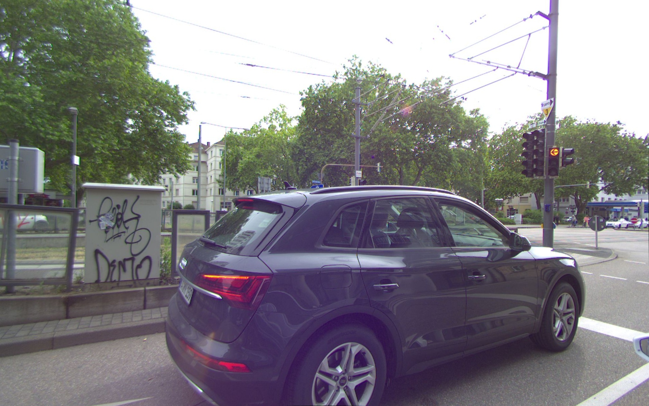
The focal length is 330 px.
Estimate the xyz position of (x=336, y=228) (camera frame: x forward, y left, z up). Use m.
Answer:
(2.38, -0.07, -0.16)

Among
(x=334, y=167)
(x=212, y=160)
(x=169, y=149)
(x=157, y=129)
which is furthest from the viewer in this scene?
(x=212, y=160)

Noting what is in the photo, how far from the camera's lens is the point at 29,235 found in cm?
1022

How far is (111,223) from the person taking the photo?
4039mm

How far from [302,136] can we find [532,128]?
37.7 m

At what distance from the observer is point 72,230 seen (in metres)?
3.90

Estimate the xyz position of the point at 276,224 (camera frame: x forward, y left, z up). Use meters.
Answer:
(2.23, 0.34, -0.12)

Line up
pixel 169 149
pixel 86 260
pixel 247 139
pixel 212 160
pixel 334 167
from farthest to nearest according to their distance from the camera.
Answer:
pixel 212 160
pixel 247 139
pixel 334 167
pixel 169 149
pixel 86 260

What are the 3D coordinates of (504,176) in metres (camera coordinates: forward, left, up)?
(71.43, -38.16, 5.99)

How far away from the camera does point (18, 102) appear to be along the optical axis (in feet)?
70.0

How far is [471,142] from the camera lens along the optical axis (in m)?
44.2

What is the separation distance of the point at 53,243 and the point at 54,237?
6.6 inches

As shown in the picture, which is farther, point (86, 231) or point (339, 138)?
point (339, 138)

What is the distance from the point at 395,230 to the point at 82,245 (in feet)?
11.8

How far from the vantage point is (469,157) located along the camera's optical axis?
138 feet

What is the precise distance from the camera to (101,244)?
3.98 metres

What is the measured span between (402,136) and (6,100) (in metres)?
31.2

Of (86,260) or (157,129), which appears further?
(157,129)

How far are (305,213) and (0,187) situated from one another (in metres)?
3.75

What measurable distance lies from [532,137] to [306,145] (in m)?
39.7

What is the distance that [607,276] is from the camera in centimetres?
729

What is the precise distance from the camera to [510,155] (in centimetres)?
7302

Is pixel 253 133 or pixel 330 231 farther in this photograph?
pixel 253 133
